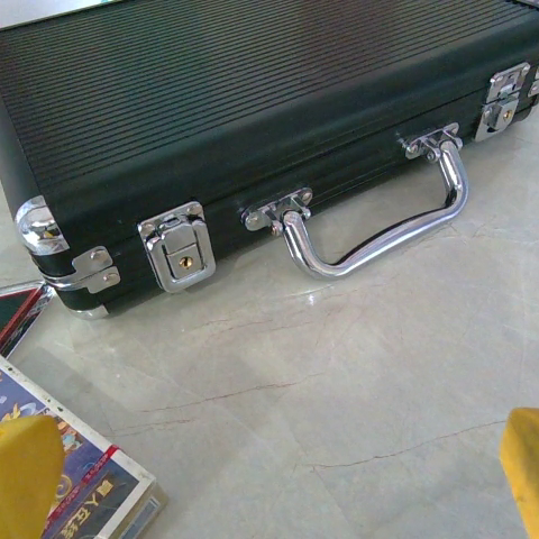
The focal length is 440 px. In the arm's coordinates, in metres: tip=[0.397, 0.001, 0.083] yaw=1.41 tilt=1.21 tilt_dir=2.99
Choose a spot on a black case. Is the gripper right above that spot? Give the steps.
Black case: at (127, 111)
Going straight down, the gripper lands at: (289, 523)
Offset right in the picture ≈ -0.066 m
Offset up in the picture ≈ 0.149 m
Picture right, in the arm's axes = (cos(yaw), sin(yaw)) = (cos(1.41), sin(1.41)) = (0.160, 0.987)
Picture up, in the arm's axes = (-sin(yaw), cos(yaw)) = (-0.987, 0.160)
Move = offset right * picture right + offset up * picture up = -0.066 * (0.160, 0.987) + 0.149 * (-0.987, 0.160) = (-0.158, -0.041) m
Target = tip + move = (0.397, 0.001) + (-0.158, -0.041) = (0.239, -0.040) m
Length of the move = sqrt((-0.158)^2 + (-0.041)^2) = 0.163 m
Lined up (within 0.02 m)? 0.163 >= 0.02, so no
